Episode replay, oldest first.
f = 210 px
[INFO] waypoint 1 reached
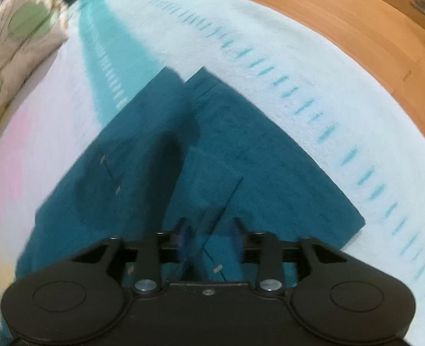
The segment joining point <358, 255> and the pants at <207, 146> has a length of 0.163 metres.
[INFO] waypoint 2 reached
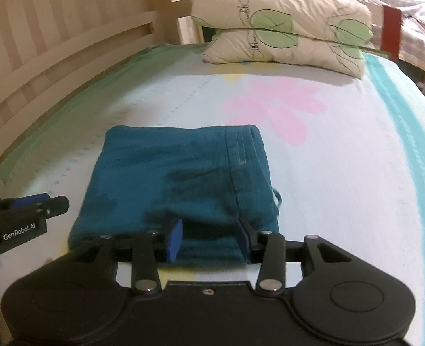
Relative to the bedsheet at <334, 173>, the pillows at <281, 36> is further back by 0.264 metres.
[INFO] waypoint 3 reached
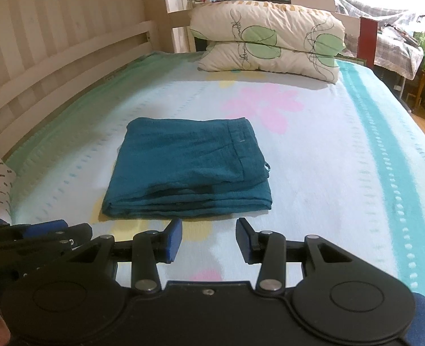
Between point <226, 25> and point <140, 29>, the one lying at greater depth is point <140, 29>.
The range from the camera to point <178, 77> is 0.836 metres.
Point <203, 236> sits 0.287 metres from the camera.
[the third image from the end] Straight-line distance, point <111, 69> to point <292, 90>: 0.258 metres.
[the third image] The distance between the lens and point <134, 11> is 0.977 metres.
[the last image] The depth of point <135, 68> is 1.060 metres.
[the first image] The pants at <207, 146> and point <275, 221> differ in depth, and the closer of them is point <275, 221>.
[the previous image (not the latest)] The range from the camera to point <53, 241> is 0.261 metres.
